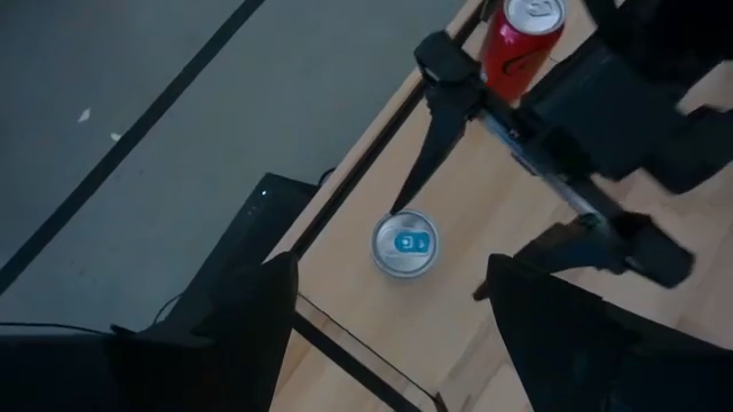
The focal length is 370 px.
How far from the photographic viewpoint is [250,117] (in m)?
1.43

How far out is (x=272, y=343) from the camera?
78 mm

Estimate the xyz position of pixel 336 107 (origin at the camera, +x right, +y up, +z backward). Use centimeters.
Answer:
(-12.6, 39.6, -142.6)

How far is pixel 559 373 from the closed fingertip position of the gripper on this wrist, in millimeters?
47

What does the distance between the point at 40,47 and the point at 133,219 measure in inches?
35.86

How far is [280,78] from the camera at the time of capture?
1.47 m

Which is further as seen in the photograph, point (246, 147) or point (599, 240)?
point (246, 147)

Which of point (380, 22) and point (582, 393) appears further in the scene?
point (380, 22)

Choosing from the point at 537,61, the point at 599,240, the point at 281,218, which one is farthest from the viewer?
the point at 281,218

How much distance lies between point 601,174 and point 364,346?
0.28 m

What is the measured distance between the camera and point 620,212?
0.663 ft

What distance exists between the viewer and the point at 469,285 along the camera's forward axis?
394 millimetres

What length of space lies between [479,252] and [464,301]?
2.17 inches

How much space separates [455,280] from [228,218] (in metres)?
1.13

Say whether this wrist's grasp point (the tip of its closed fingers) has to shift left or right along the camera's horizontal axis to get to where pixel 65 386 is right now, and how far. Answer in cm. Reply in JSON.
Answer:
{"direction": "left", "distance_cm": 3.9}

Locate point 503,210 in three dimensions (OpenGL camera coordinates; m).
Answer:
(0.149, 0.000, -0.410)

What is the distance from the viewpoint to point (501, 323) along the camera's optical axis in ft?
0.33

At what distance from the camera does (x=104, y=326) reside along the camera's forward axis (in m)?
1.28

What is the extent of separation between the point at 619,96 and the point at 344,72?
1389 millimetres

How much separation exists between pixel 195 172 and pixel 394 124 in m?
1.15

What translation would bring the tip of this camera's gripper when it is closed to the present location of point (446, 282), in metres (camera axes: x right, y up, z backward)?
(0.072, -0.058, -0.286)

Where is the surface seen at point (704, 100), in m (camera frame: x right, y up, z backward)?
(0.435, 0.142, -0.475)

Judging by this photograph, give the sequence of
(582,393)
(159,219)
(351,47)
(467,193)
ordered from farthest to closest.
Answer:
(351,47)
(159,219)
(467,193)
(582,393)

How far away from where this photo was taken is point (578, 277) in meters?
0.43

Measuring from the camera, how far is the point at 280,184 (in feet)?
2.79

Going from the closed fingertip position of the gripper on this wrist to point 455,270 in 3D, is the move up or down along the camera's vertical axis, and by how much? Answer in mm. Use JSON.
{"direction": "down", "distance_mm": 46}

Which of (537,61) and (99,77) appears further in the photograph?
(99,77)
